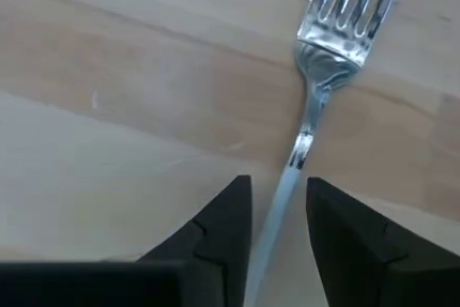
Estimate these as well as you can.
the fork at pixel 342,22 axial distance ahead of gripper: 3.0 cm
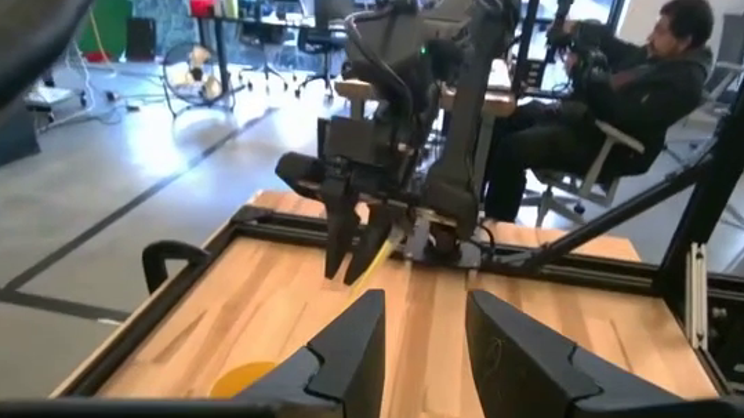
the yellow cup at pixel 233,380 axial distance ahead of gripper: 24.0 cm
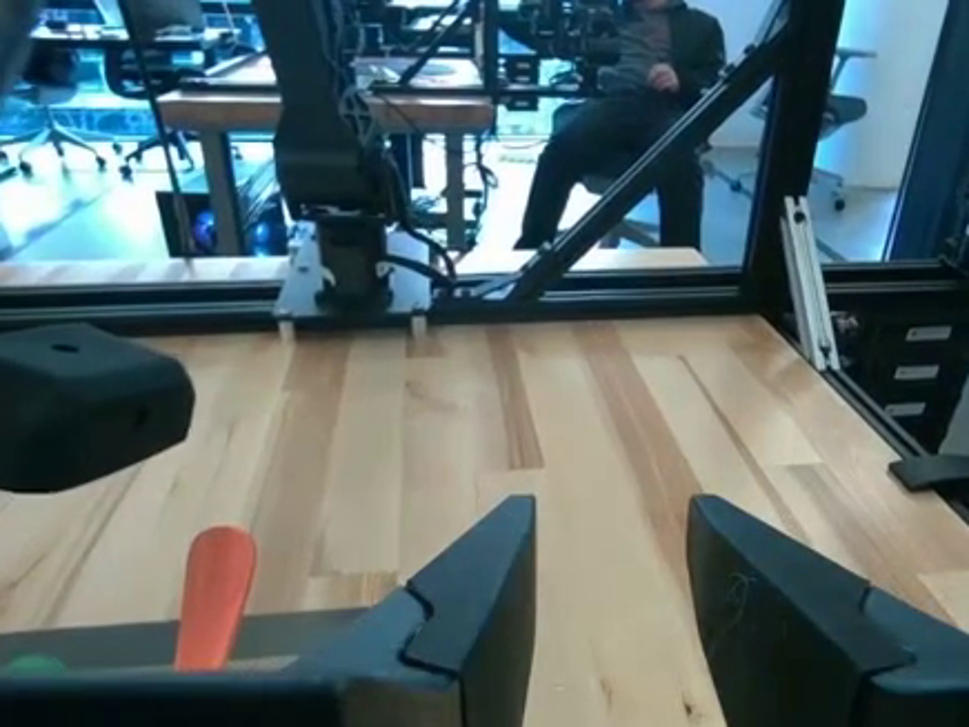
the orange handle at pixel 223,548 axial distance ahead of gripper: 8.7 cm
